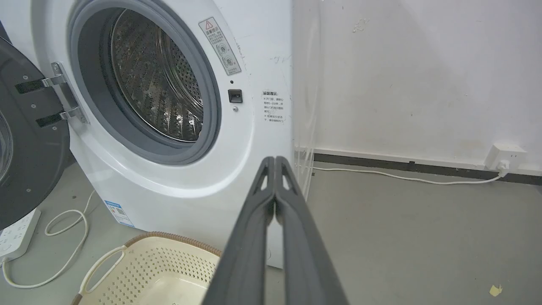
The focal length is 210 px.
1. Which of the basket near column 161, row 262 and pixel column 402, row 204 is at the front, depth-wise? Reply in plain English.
Measured from the camera, the closer of the basket near column 161, row 262 and pixel column 402, row 204 is the basket near column 161, row 262.
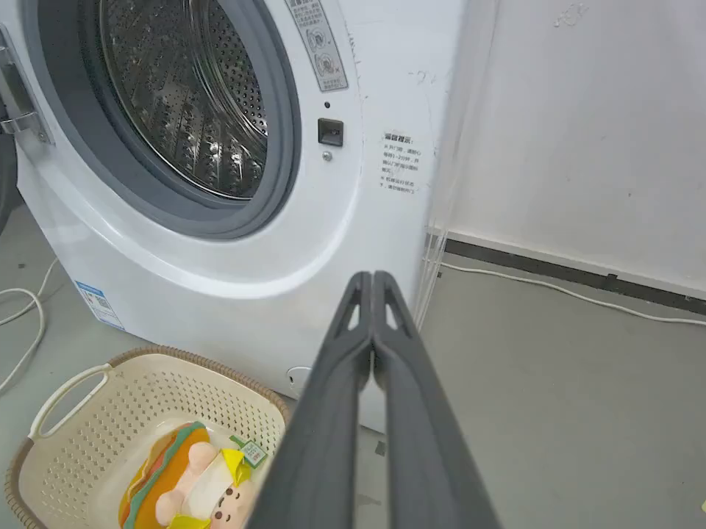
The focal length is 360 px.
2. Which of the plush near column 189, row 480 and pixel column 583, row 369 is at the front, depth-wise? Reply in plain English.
Measured from the camera, the closer of the plush near column 189, row 480 and pixel column 583, row 369 is the plush near column 189, row 480.
